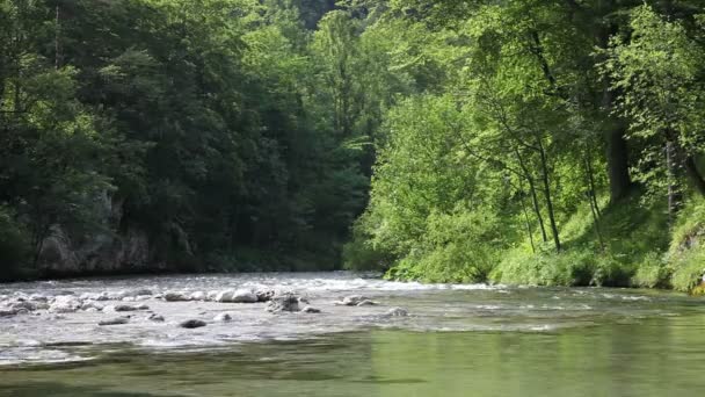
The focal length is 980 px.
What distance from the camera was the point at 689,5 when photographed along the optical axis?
2448 cm

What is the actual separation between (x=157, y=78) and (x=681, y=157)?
1291 inches

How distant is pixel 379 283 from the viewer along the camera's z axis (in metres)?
31.1

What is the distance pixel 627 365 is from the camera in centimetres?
834

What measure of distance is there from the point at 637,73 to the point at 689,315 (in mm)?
13375

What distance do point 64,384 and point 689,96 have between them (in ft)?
56.5

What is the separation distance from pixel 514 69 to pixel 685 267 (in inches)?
441

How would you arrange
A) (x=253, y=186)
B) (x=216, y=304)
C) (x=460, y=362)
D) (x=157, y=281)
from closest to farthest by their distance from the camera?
(x=460, y=362), (x=216, y=304), (x=157, y=281), (x=253, y=186)

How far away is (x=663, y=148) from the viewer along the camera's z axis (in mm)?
24859

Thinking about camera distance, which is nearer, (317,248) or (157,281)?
(157,281)

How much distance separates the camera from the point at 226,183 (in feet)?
196

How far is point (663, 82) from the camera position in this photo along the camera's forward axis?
21312 millimetres

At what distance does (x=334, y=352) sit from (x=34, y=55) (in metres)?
30.9

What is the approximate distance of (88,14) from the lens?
4803 centimetres

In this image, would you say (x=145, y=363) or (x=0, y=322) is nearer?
(x=145, y=363)

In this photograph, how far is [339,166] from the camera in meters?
73.2

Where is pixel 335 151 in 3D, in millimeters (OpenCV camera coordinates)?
(-1227, -3426, 71750)

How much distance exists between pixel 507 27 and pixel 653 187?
7.28 m

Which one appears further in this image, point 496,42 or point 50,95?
point 50,95

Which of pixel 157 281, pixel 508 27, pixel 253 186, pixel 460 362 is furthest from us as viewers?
pixel 253 186

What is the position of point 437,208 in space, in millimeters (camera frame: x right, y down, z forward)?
(3171, 367, 36594)

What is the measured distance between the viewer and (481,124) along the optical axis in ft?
107

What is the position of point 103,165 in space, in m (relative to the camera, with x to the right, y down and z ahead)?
(-10.35, -1.37, 40.91)
